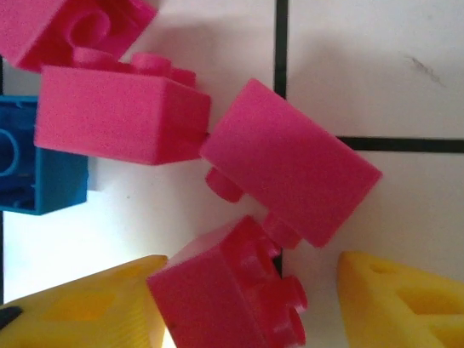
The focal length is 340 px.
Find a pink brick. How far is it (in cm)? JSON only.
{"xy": [49, 2], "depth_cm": 7.6}
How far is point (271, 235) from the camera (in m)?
0.074
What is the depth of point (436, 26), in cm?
8.7
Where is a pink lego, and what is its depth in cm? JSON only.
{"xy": [221, 296], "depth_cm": 7.1}
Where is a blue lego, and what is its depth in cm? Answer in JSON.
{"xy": [19, 177], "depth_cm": 9.7}
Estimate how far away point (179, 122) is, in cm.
8.1
